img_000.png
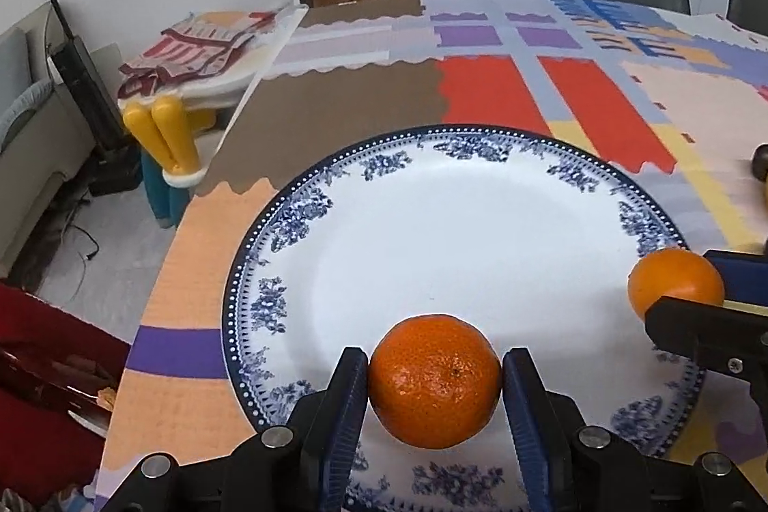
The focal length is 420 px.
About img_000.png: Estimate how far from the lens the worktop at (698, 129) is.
11 inches
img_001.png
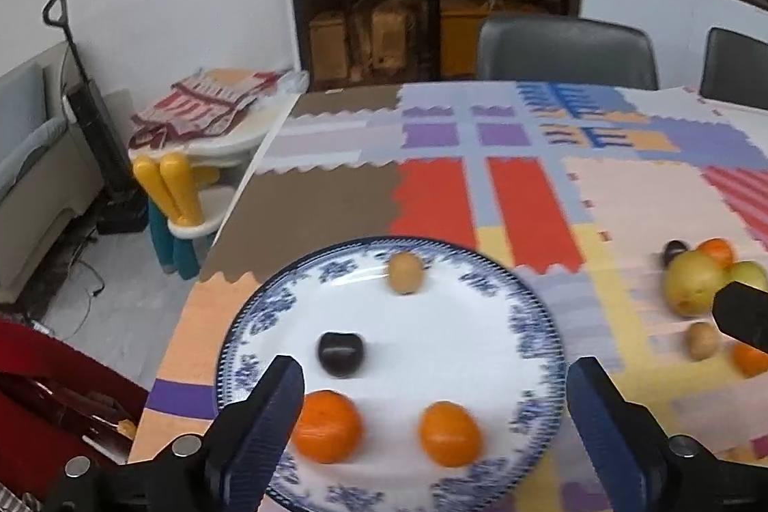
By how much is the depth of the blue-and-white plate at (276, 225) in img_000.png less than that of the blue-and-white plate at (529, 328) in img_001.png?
3 inches
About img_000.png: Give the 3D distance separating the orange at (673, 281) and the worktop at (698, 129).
9 inches
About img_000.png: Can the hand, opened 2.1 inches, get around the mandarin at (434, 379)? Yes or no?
yes
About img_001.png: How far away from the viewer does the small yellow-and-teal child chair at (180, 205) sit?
42 inches
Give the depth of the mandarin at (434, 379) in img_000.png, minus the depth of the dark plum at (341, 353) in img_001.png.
-5 inches
